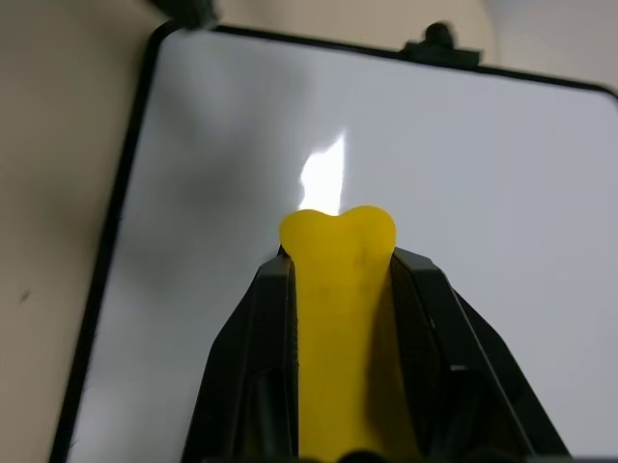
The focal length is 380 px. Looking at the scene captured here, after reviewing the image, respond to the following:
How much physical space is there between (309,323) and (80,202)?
84 millimetres

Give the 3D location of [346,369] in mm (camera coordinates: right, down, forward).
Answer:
(10, 32, 87)

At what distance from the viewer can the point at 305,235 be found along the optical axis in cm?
9.8

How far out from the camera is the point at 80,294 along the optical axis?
0.113 meters

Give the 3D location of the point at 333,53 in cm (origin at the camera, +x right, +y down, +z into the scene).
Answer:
(1.1, -6.9, 14.7)

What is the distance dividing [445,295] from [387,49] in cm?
11.6

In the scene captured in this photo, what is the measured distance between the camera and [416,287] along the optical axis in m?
0.078

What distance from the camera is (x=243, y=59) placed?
0.140 m

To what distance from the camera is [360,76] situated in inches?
5.78

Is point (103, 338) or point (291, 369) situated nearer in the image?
point (291, 369)

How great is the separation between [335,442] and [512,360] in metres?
0.039

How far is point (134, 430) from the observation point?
0.339ft

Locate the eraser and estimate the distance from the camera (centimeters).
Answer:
(339, 319), 9.1 centimeters

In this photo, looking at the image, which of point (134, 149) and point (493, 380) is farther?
point (134, 149)

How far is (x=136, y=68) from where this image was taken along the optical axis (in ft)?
0.445

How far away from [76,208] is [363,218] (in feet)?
0.294

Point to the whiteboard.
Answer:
(484,192)

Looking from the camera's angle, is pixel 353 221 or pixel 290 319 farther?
pixel 353 221

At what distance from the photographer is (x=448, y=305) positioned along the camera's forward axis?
2.85 inches
